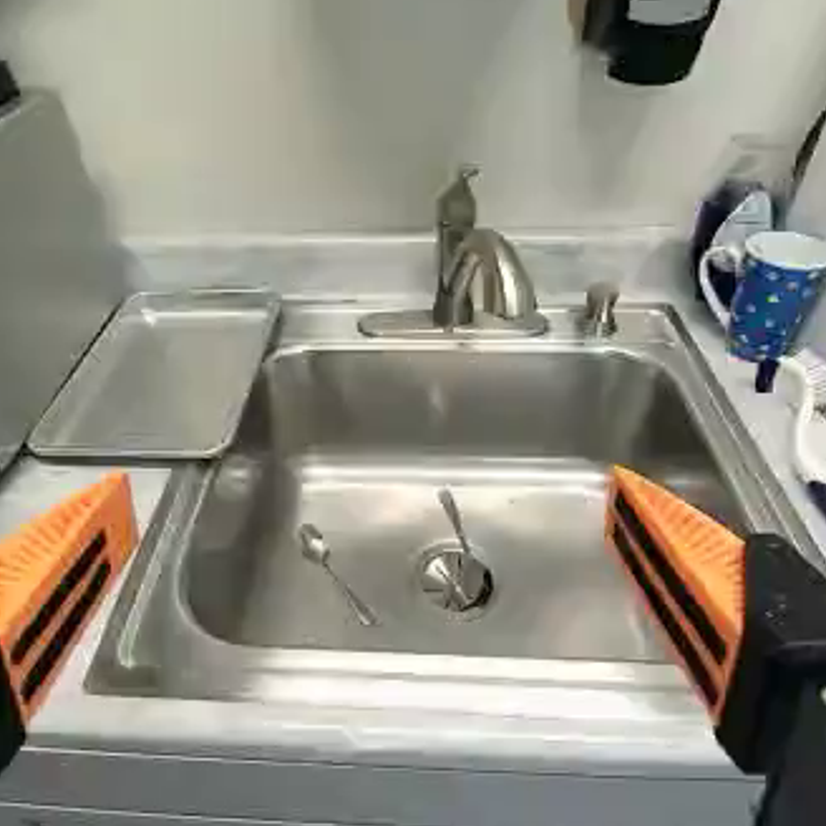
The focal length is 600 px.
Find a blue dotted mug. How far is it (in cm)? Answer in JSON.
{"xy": [781, 265], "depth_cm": 65.1}
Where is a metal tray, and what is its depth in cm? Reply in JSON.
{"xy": [159, 391], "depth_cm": 74.5}
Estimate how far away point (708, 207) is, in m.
0.75
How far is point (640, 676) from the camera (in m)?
0.46
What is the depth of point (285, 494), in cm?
84.3
